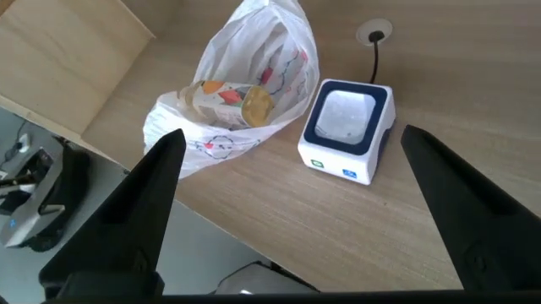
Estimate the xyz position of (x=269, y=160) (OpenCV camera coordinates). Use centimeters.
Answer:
(-0.1, 1.6, 43.7)

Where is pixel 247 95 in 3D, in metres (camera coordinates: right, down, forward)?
(-0.035, -0.086, 0.432)

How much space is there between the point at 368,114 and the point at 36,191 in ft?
6.27

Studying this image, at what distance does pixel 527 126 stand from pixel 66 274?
43.6 cm

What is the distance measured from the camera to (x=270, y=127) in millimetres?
381

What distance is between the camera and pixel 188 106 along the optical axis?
497 millimetres

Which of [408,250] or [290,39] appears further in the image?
[290,39]

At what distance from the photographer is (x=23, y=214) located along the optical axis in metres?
1.51

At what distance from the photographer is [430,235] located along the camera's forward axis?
1.012ft

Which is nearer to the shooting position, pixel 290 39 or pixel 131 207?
pixel 131 207

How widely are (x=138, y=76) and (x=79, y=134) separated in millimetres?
209

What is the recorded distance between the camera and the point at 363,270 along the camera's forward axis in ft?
1.05

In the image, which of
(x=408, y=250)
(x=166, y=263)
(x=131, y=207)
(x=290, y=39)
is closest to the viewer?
(x=131, y=207)

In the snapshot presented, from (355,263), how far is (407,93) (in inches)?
9.79

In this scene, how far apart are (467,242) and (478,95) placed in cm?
36.3

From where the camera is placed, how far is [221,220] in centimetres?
42.4

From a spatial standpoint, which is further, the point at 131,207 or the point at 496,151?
the point at 496,151

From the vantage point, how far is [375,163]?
34.5 centimetres

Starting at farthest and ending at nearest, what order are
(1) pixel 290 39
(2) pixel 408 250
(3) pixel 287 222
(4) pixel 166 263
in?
(4) pixel 166 263, (1) pixel 290 39, (3) pixel 287 222, (2) pixel 408 250

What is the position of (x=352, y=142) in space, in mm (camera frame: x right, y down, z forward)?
(99, -10, 329)

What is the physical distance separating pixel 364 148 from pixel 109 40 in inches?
26.84

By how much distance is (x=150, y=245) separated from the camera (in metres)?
0.09

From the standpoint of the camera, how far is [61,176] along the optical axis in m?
1.56
